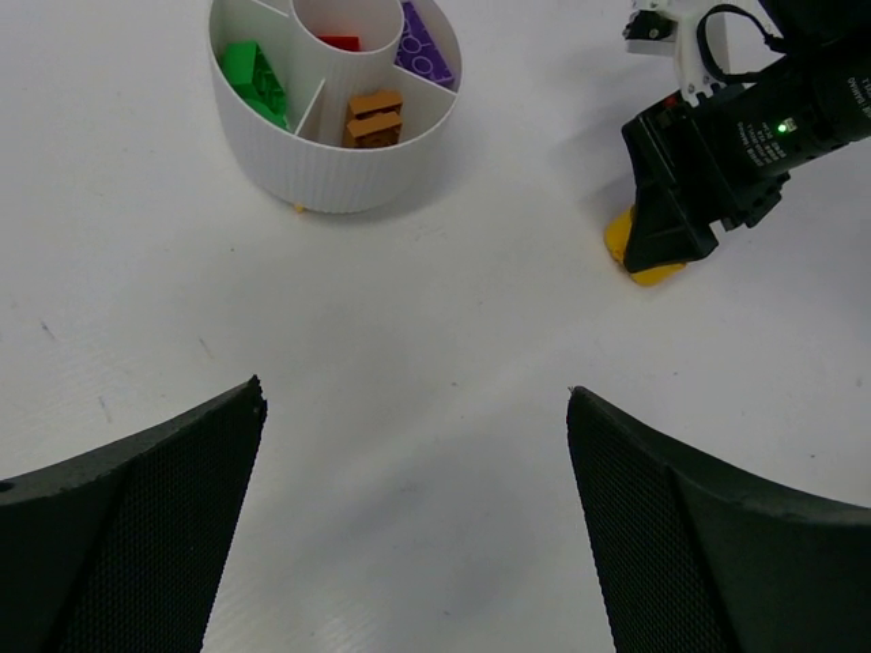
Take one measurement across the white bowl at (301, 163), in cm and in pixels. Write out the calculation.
Real size ~ 13.7 cm
Edge pixels: (218, 106), (453, 106)
Size in pixels = 453 - 218 = 235 px
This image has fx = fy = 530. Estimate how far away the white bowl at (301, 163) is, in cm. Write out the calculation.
Depth = focal length * real size / size in pixels = 530 * 13.7 / 235 = 30.9 cm
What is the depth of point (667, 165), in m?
0.334
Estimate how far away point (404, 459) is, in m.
0.343
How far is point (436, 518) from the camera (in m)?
0.338
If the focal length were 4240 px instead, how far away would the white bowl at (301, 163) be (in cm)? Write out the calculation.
Depth = focal length * real size / size in pixels = 4240 * 13.7 / 235 = 247.2 cm
